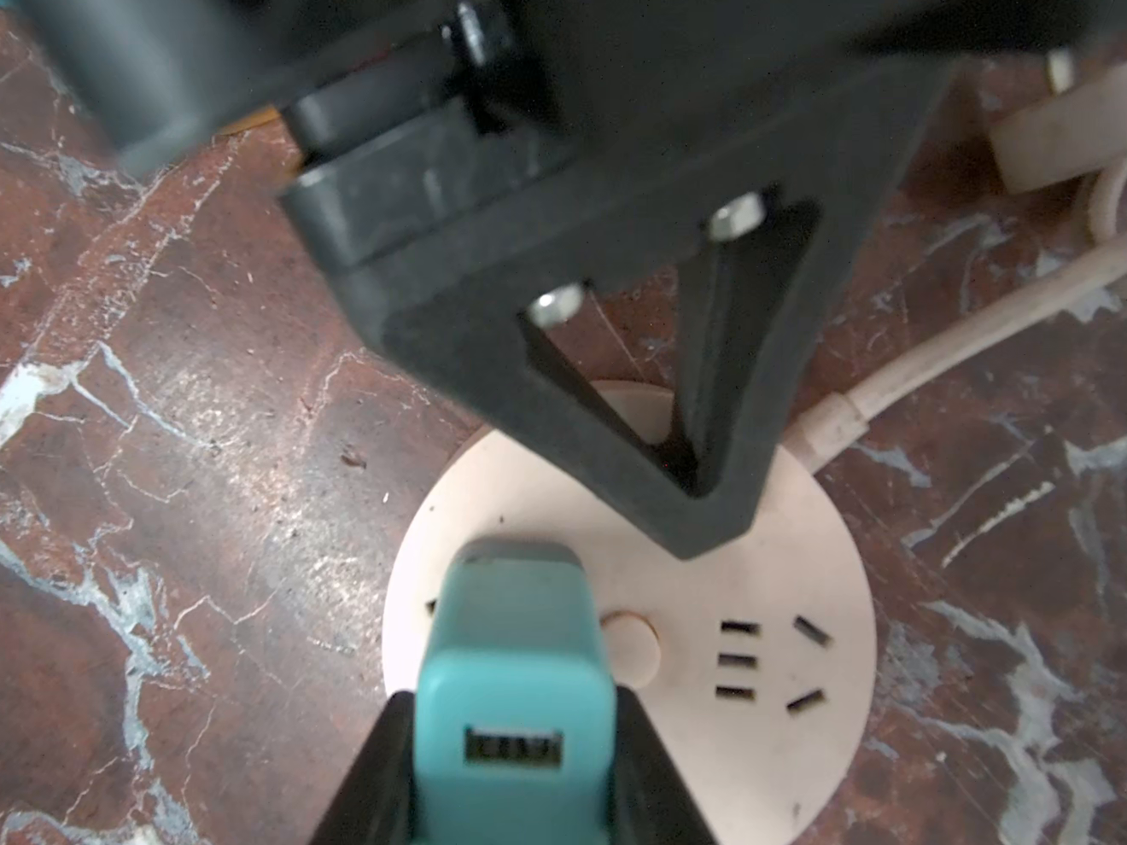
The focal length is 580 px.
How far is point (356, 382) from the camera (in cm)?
14.8
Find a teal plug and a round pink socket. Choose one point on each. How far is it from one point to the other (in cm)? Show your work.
Teal plug: at (508, 629), depth ≈ 8.1 cm
Round pink socket: at (768, 665), depth ≈ 11.7 cm
Offset in the image plane ≈ 5.7 cm
Depth offset = 11.7 - 8.1 = 3.6 cm
Straight-line distance = sqrt(offset in the image plane^2 + depth offset^2) = sqrt(5.7^2 + 3.6^2) = 6.7 cm
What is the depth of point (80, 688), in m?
0.154
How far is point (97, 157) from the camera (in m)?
0.148
